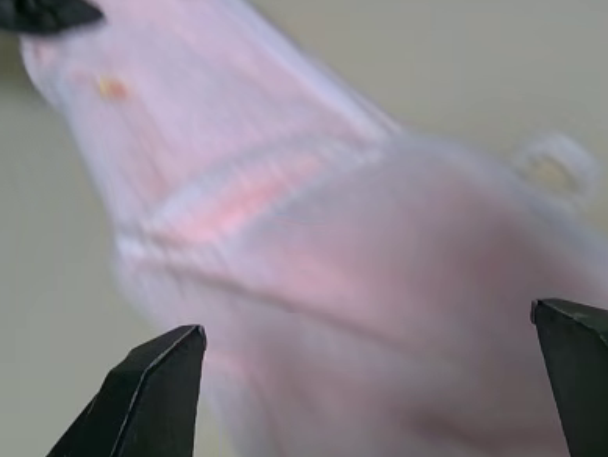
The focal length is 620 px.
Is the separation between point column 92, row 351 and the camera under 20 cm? no
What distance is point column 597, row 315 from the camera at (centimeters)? 10.9 cm
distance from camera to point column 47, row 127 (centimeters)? 33.5 cm
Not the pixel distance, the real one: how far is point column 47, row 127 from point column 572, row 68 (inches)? 10.2 in
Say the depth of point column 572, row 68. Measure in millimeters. 251 mm
